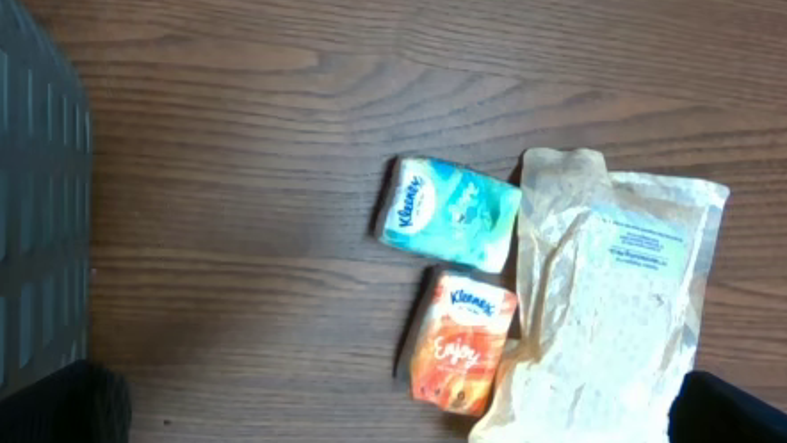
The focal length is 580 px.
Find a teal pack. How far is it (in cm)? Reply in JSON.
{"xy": [453, 207], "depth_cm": 32.8}
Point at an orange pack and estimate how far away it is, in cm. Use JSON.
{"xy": [469, 312], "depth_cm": 33.3}
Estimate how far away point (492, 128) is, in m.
0.363
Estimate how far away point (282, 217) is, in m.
0.338
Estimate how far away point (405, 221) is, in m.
0.323
